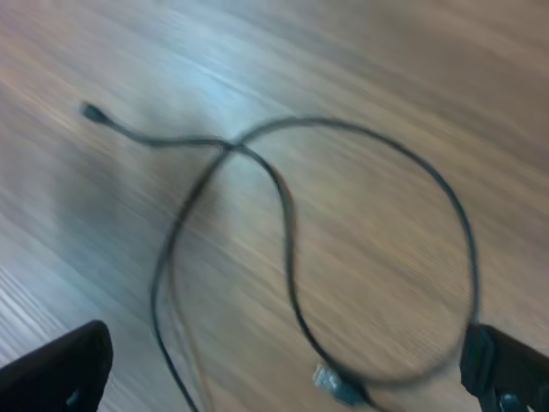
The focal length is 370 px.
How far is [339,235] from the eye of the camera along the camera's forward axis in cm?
24.5

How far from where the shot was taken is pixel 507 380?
3.01 inches

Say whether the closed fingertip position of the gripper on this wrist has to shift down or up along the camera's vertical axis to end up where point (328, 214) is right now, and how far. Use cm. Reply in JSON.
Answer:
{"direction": "up", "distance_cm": 2.9}

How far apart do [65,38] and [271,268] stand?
10.32 inches

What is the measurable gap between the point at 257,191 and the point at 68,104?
0.182 meters

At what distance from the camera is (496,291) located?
0.714 ft

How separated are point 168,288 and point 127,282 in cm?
3.5

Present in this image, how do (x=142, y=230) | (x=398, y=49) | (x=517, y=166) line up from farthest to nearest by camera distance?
(x=142, y=230), (x=398, y=49), (x=517, y=166)

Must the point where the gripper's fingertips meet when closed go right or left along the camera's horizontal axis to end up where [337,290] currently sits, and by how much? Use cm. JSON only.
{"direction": "right", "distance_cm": 3.7}

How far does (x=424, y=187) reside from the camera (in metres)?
0.234

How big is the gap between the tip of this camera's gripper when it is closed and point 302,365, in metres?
0.166

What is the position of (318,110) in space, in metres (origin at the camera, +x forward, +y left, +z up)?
(0.257, -0.031, 0.066)

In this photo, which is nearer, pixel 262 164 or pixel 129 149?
pixel 262 164

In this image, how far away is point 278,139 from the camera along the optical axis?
263 millimetres

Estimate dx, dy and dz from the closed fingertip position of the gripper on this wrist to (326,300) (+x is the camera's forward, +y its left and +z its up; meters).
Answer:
(0.149, -0.030, -0.028)

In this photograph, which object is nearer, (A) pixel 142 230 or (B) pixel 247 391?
(B) pixel 247 391

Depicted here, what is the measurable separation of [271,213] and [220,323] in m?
0.085

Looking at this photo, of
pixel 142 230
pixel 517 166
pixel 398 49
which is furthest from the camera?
pixel 142 230

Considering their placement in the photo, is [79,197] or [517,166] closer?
[517,166]

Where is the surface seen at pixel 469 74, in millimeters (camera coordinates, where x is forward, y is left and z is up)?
(233, -126, 85)

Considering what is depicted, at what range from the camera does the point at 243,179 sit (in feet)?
0.875

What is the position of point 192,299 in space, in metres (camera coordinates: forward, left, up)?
(0.269, 0.058, -0.067)

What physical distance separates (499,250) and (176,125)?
0.238 metres

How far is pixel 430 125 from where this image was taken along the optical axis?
236 millimetres

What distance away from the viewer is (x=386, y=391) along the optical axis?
0.752 ft

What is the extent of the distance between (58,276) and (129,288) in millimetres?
65

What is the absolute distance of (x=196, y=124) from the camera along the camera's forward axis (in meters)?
0.280
